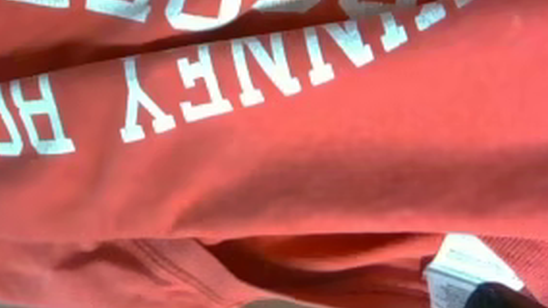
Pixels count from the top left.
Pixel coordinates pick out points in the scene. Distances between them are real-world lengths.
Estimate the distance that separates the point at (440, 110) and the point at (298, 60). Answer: 5.9 cm
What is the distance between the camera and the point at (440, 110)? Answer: 26.1 cm
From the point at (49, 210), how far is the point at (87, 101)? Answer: 5.4 cm
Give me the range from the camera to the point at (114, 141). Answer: 26.5 cm
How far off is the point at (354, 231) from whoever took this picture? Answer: 27.2 cm
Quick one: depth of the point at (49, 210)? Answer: 27.3 cm
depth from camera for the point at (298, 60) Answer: 25.7 cm
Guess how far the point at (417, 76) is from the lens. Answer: 25.6 cm
